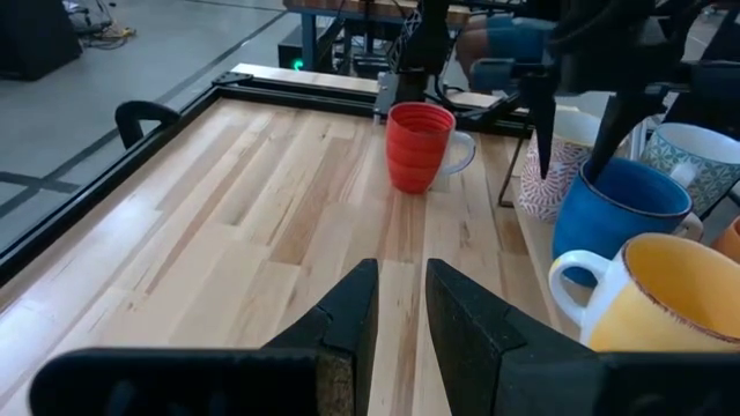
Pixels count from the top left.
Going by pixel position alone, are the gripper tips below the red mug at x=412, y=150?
yes
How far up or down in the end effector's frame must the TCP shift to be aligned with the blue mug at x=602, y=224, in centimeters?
down 5.9
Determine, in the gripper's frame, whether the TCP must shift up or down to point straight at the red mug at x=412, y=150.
down
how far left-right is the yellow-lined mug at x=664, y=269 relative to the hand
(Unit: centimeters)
right 20.0
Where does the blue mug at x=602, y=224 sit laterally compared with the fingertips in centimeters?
right 17.8
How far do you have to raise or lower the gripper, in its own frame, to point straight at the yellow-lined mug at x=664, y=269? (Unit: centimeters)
down 7.6
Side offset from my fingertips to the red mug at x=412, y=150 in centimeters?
right 3.8
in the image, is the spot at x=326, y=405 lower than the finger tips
yes
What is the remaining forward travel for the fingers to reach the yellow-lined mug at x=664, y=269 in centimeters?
14.1
